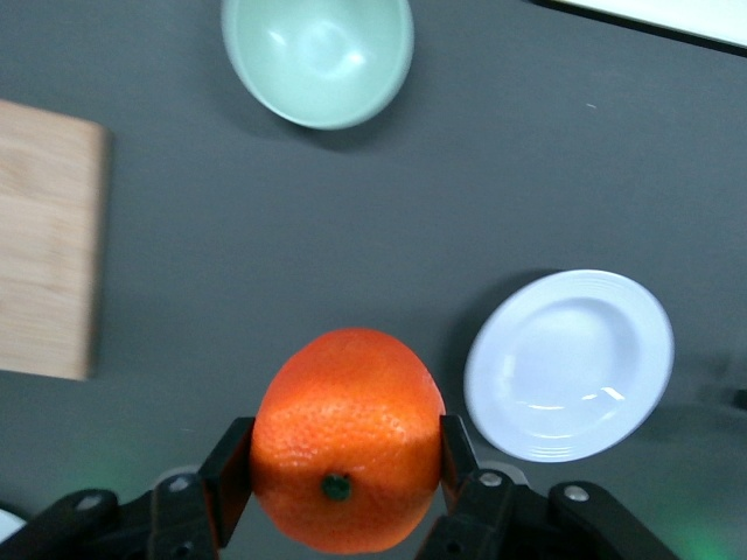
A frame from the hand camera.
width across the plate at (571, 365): 22.6 cm.
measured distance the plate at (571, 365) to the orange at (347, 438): 42.5 cm.
